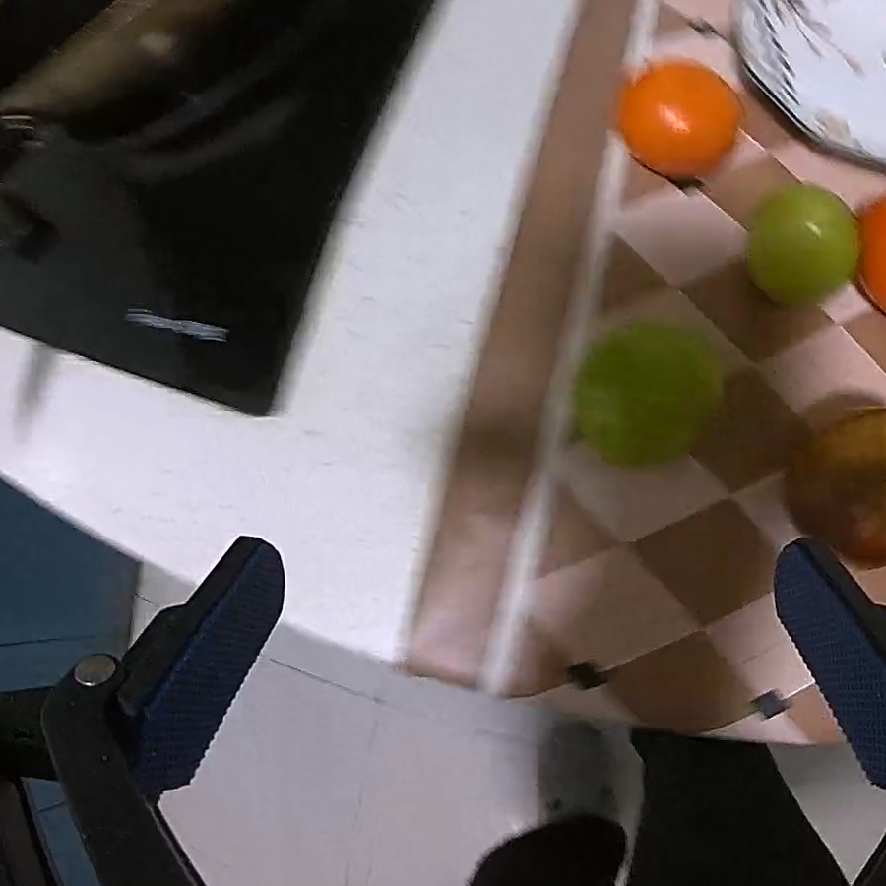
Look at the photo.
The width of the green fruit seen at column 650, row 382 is 2.3 in.
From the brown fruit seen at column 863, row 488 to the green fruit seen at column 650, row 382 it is 3.6 in.
